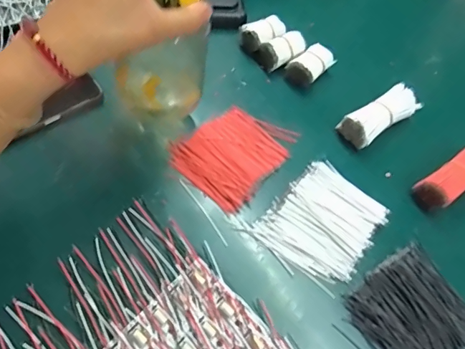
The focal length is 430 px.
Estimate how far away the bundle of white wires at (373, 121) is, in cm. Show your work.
Edge pixels: (344, 139), (413, 91)
Real size ≈ 9.5 cm
Size in the image = sqrt((413 - 344)^2 + (139 - 91)^2) = 84 px
Distance = focal length * real size / size in the image = 430 * 9.5 / 84 = 48.6 cm
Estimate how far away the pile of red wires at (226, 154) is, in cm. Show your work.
Edge pixels: (295, 132), (222, 211)
Real size ≈ 11.5 cm
Size in the image = sqrt((295 - 222)^2 + (211 - 132)^2) = 108 px
Distance = focal length * real size / size in the image = 430 * 11.5 / 108 = 45.8 cm
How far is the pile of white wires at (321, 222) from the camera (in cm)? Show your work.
Edge pixels: (271, 204), (355, 270)
Real size ≈ 10.5 cm
Size in the image = sqrt((355 - 271)^2 + (270 - 204)^2) = 107 px
Distance = focal length * real size / size in the image = 430 * 10.5 / 107 = 42.2 cm
